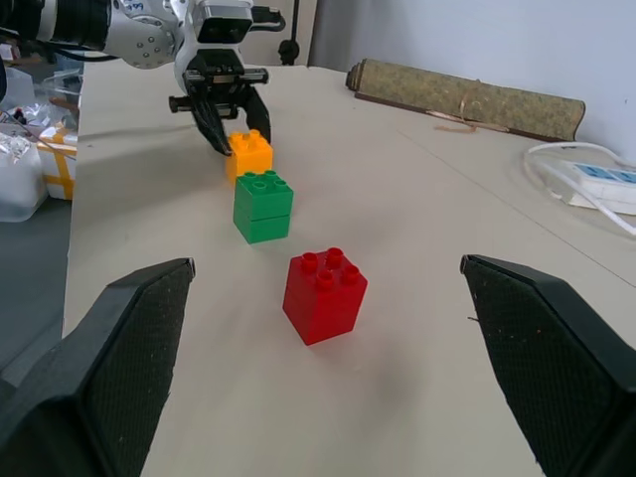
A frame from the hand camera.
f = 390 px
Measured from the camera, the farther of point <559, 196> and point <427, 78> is point <427, 78>.
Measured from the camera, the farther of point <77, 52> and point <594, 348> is point <77, 52>.
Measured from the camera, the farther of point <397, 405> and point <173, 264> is point <397, 405>.
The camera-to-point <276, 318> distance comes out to 22.6cm.
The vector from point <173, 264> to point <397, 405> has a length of 14.1cm.
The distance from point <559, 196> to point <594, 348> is 44.4cm.
